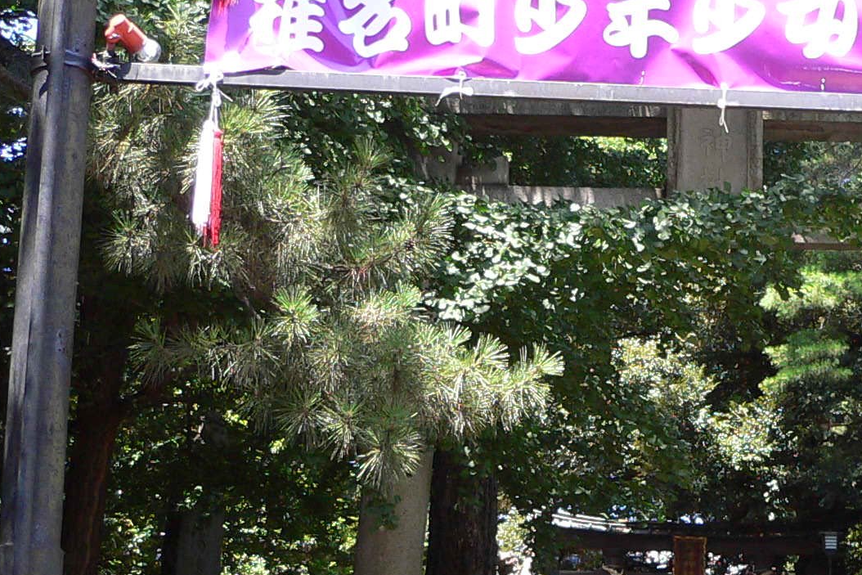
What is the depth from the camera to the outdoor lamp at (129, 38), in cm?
605.5
